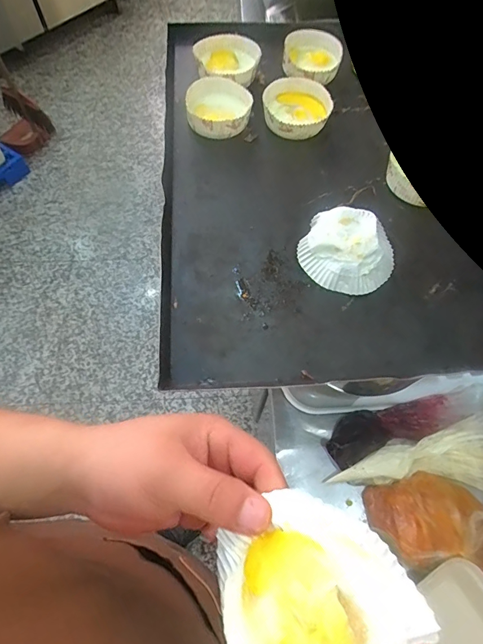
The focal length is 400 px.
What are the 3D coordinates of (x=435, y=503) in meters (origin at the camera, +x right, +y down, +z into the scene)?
(0.266, 0.248, 0.541)

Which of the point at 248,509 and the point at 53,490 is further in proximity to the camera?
the point at 53,490

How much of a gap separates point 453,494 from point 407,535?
0.306 feet

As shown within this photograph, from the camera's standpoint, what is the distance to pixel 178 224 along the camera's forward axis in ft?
1.592

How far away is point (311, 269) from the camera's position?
18.26 inches

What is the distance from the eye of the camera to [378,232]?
18.50 inches

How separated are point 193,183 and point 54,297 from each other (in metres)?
1.330

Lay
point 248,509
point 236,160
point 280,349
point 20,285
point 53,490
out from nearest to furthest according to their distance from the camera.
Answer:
point 248,509 → point 53,490 → point 280,349 → point 236,160 → point 20,285

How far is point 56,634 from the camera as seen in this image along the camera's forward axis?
7.92 inches

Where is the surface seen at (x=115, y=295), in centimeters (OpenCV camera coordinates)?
(-52.2, -10.9, 164.0)

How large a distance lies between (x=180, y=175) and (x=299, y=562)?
17.98 inches

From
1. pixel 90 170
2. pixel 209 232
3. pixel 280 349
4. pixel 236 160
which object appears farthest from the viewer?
pixel 90 170

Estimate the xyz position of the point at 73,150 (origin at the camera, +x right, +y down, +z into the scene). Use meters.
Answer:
(-0.852, -0.866, 2.004)

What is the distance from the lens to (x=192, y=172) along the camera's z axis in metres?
0.524

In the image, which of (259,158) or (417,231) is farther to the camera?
(259,158)

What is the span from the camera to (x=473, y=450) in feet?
1.919

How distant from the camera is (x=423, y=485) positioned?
56.2cm

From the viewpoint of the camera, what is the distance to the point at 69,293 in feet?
5.366

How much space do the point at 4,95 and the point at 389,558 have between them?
265.4 centimetres

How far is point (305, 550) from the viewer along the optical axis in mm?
200

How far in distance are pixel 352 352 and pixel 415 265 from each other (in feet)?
0.483

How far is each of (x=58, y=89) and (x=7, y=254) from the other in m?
1.134

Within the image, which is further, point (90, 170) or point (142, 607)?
point (90, 170)
